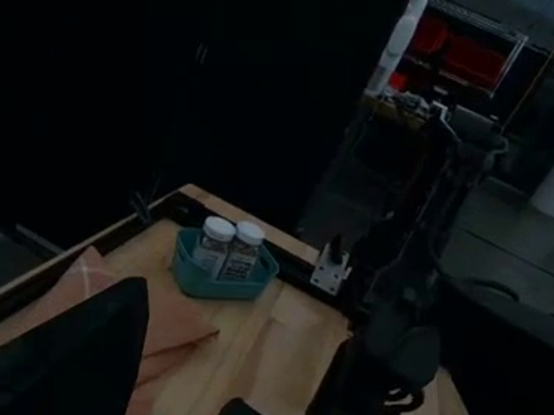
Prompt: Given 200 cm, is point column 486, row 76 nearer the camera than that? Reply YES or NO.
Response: NO

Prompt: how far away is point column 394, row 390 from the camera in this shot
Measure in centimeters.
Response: 36.3 cm

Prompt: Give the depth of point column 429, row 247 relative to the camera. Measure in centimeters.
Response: 49.5 cm

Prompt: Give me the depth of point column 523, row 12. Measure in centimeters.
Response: 491.6 cm

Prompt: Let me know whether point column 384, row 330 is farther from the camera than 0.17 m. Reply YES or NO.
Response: YES

